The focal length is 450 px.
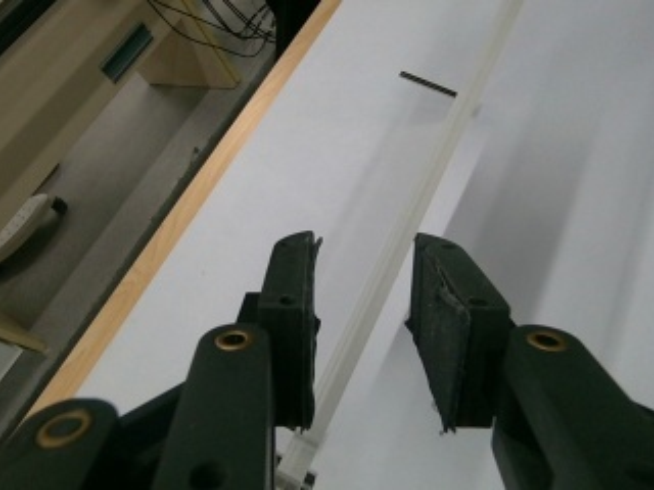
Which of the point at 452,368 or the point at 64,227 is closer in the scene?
the point at 452,368

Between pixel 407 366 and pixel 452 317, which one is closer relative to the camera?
pixel 452 317

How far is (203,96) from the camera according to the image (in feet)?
5.834

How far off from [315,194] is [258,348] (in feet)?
1.154

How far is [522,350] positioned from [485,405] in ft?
0.061

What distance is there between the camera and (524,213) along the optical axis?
32.5cm

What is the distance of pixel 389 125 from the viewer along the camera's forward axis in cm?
42.6

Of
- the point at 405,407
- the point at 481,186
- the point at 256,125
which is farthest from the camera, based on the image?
the point at 256,125

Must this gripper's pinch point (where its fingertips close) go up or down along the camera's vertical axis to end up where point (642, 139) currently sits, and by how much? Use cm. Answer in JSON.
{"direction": "up", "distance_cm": 8.3}

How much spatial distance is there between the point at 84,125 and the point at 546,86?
1.339m

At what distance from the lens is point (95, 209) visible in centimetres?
165.5

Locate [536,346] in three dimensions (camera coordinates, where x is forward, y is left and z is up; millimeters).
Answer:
(68, -32, -15)

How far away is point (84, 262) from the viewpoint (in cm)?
151.7

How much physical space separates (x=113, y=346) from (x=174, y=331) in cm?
7.0

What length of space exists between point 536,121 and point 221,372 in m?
0.372

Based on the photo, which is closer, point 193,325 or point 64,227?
point 193,325

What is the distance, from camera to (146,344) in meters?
0.398

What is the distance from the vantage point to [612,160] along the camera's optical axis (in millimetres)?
321

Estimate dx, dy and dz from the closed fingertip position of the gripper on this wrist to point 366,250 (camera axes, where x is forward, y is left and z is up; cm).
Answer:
(24.8, -2.4, 0.3)

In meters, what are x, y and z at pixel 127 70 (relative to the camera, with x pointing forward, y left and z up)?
(1.382, 0.629, 0.551)

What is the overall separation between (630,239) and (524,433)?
278 millimetres

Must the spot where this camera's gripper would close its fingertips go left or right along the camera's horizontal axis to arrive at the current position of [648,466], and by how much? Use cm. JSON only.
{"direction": "right", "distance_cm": 2.6}

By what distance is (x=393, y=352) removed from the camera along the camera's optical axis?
1.018 ft

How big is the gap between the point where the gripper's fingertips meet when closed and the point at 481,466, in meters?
0.203

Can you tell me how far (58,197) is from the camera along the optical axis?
178.8 centimetres

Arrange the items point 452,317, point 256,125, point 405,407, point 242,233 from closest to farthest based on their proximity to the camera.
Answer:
point 452,317 → point 405,407 → point 242,233 → point 256,125

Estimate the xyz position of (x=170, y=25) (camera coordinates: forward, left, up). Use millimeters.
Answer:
(1459, 521, 730)
